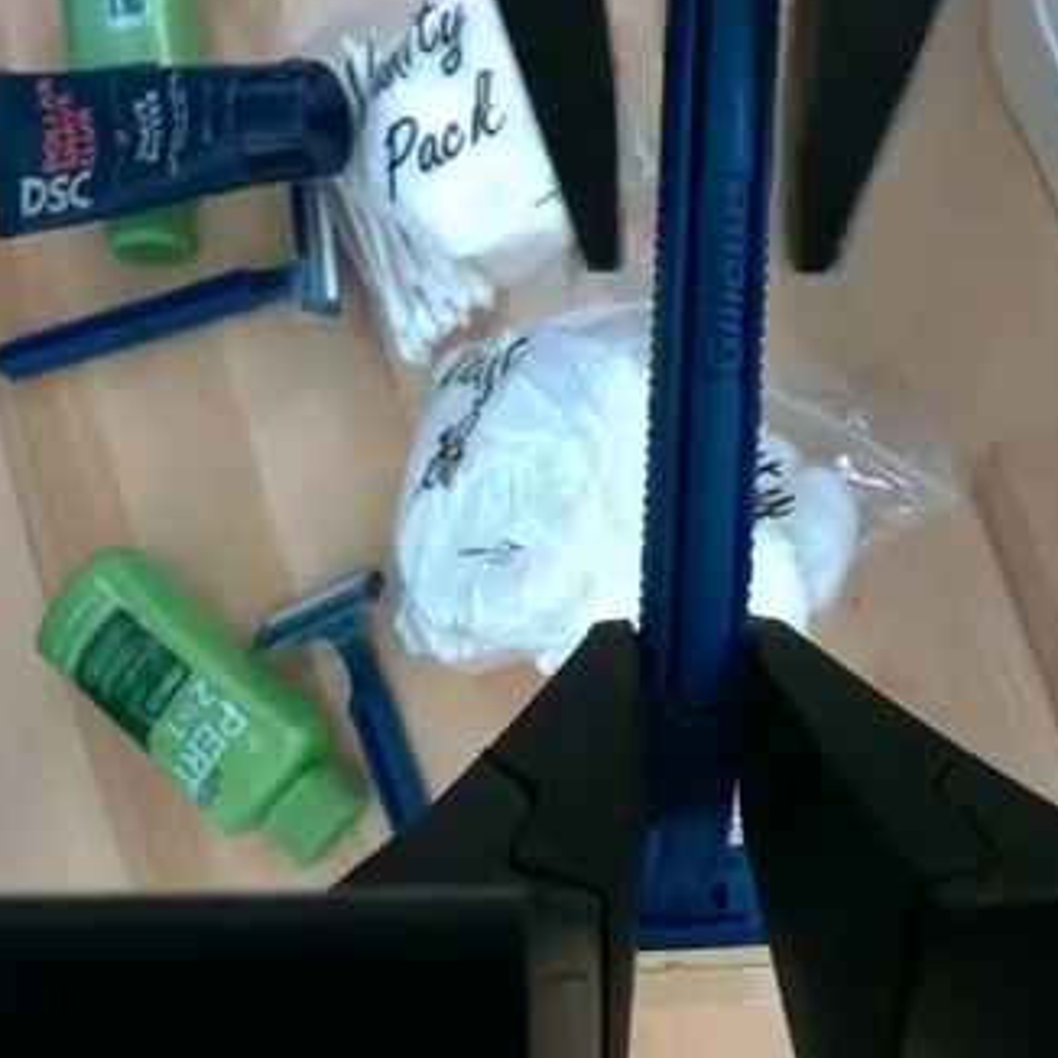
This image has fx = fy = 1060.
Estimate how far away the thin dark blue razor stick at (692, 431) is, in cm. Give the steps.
Real span ≈ 1.0 cm
Edge pixels: (650, 431), (760, 433)
Span in pixels = √((760 − 650)² + (433 − 431)²) = 110 px
Distance = focal length × real span ÷ span in pixels = 1060 × 1.0 ÷ 110 = 9.6 cm
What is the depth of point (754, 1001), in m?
0.260
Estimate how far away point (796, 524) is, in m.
0.247
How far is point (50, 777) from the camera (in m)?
0.305
